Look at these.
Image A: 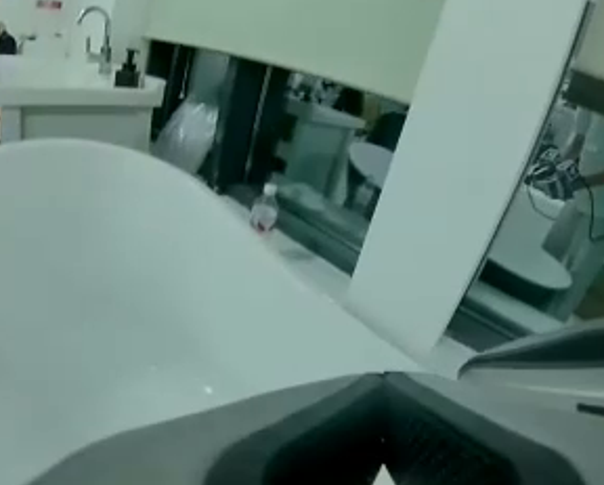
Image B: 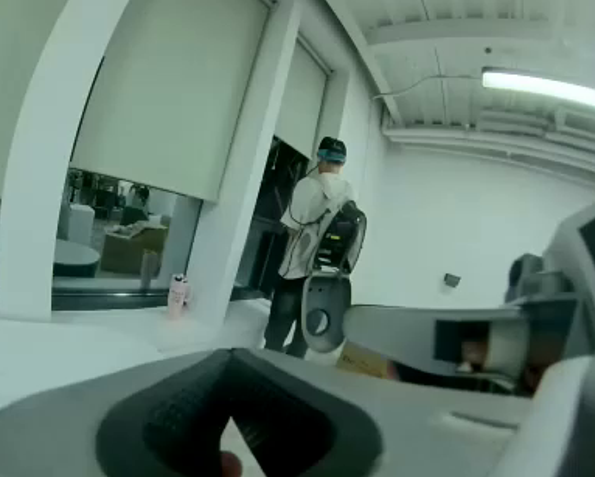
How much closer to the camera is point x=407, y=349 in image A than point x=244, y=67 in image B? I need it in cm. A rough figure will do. 61 cm.
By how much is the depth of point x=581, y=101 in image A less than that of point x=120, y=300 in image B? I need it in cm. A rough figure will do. 54 cm.
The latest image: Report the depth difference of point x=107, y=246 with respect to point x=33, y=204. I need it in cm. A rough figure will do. ~52 cm.
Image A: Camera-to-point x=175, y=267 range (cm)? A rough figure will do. ~85 cm.
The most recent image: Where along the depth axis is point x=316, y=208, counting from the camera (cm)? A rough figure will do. ~134 cm.
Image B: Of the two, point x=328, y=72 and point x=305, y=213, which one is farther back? Point x=328, y=72.
